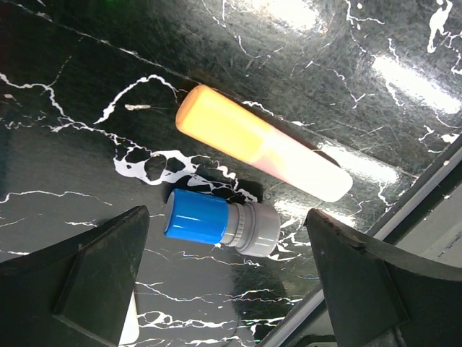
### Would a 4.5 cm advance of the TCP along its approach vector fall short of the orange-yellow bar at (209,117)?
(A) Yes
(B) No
B

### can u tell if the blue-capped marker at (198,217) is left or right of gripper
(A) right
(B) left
B

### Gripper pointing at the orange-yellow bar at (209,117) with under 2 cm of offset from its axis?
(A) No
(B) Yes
A

